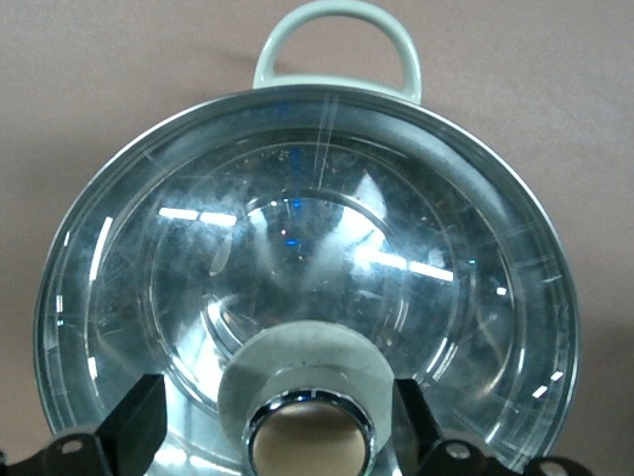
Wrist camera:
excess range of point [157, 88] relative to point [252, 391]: 148 mm.
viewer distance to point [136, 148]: 178 mm.
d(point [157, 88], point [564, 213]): 297 mm.
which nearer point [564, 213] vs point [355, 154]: Point [355, 154].
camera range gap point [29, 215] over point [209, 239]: 88 mm.
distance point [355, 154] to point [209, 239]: 85 mm.
